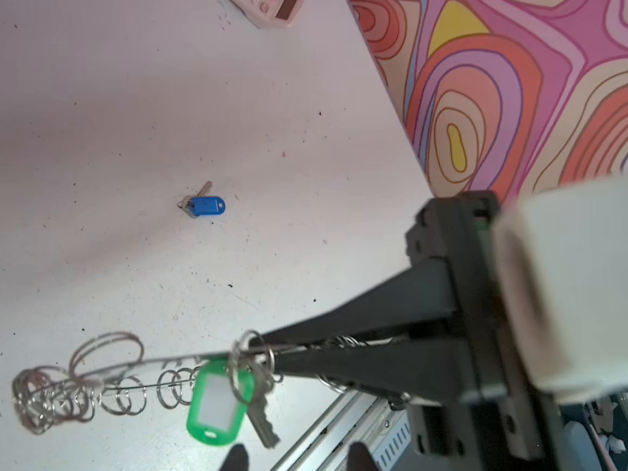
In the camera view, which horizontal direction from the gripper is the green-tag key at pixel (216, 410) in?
left
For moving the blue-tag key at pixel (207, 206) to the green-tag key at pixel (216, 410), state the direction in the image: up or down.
down
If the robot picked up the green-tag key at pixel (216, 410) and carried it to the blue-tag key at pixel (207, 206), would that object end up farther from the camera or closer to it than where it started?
farther
